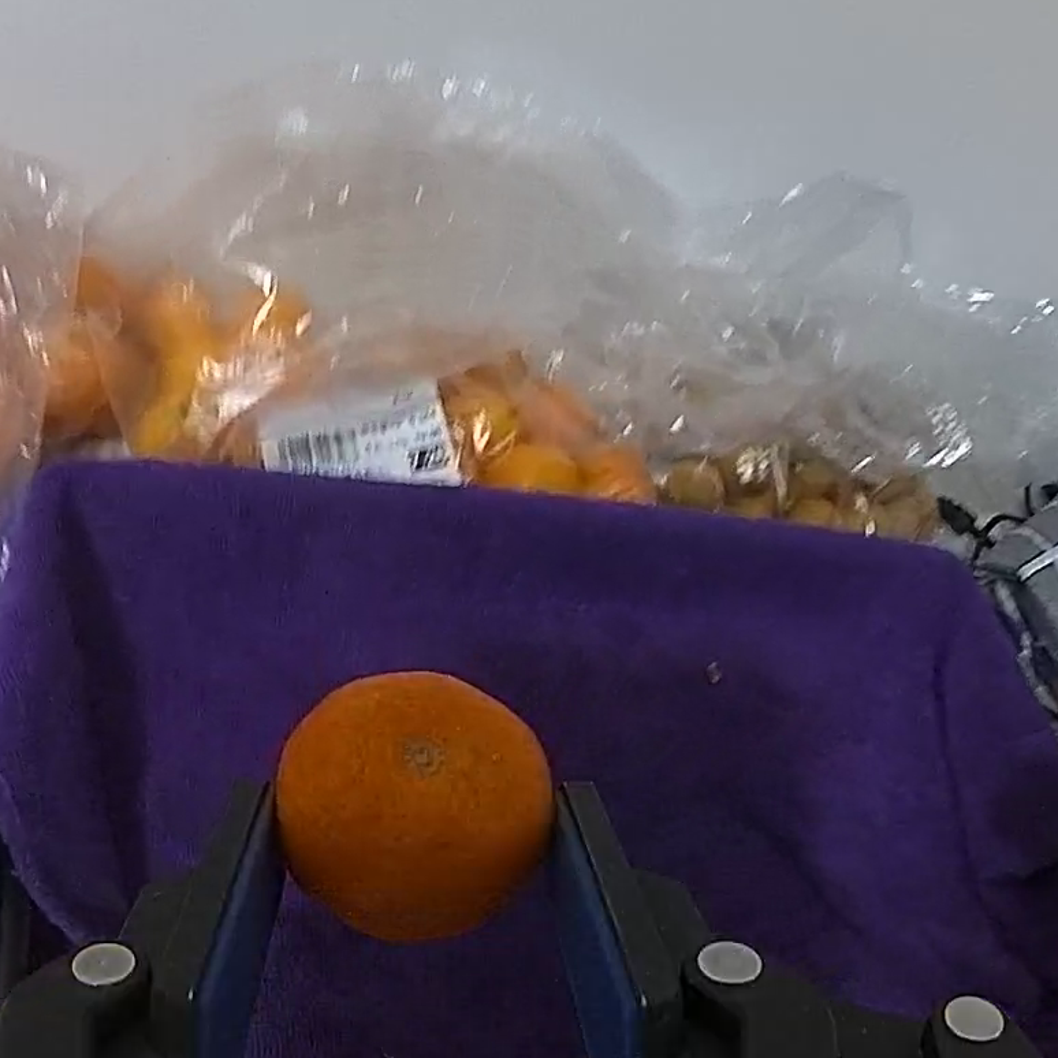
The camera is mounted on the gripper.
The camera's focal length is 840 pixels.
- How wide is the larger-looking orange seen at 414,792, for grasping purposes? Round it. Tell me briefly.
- The larger-looking orange seen at 414,792: about 4 cm.
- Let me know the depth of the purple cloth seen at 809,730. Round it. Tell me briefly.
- Somewhere near 25 cm.
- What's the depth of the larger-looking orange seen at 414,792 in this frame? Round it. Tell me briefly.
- Looks like 11 cm.
